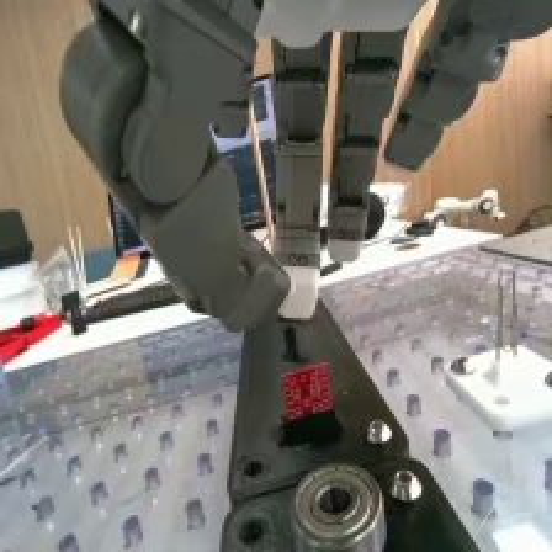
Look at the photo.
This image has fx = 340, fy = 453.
The true width of the small red pcb board is 20 mm.
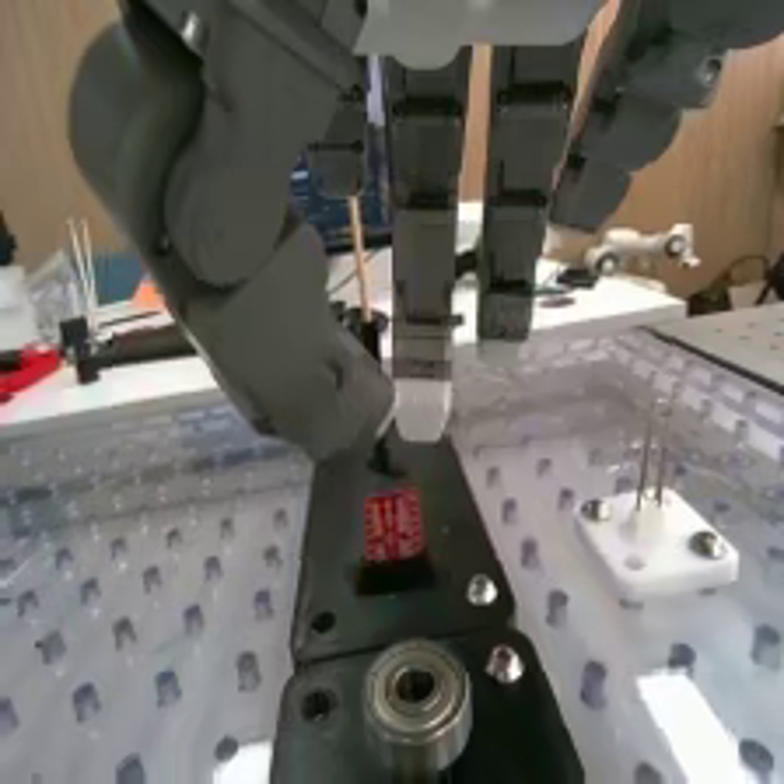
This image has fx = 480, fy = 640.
The true width of the small red board seen at (x=393, y=519) is 19 mm.
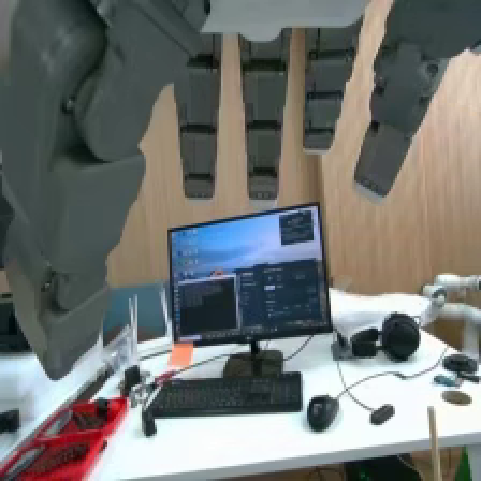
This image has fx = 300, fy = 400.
The true width of the monitor is 523 mm.
